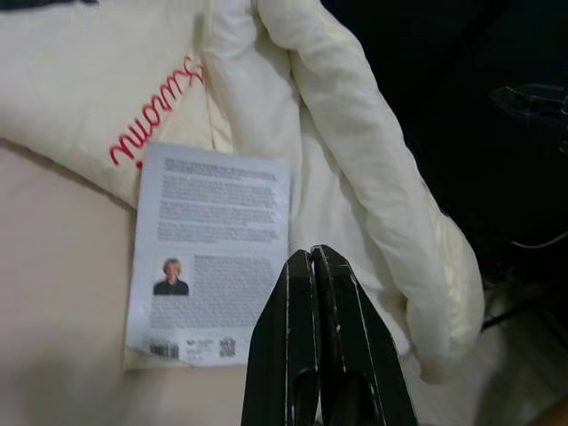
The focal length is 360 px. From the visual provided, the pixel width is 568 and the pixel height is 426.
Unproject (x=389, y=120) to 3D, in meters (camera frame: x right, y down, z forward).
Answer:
(0.108, -0.093, 0.381)

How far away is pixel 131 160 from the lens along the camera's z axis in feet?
1.130

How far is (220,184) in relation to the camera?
0.373 metres

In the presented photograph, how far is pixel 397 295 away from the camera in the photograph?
396mm

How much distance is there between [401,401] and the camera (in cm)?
6.4

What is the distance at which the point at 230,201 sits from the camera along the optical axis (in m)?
0.368

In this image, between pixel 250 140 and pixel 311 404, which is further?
pixel 250 140

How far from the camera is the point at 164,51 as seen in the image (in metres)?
0.414

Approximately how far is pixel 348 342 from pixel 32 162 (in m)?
0.374

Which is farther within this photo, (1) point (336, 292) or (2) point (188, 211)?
(2) point (188, 211)

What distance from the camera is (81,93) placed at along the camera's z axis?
0.343 m

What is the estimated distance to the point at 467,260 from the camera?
0.396 m

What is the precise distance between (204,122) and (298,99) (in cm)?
11.3

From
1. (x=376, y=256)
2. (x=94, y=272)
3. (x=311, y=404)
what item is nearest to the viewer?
(x=311, y=404)

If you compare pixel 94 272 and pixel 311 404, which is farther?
pixel 94 272

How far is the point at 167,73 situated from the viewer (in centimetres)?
40.5

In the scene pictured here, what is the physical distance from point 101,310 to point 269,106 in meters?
0.266

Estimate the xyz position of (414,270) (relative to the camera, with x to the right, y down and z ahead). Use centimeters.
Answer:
(13.4, 6.3, 37.8)

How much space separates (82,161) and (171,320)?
0.168 m

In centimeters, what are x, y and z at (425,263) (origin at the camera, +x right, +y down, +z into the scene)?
(14.4, 5.6, 37.5)

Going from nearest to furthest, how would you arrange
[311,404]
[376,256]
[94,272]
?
[311,404] → [94,272] → [376,256]

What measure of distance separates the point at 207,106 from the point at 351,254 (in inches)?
9.12

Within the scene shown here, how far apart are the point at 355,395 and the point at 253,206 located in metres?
0.316
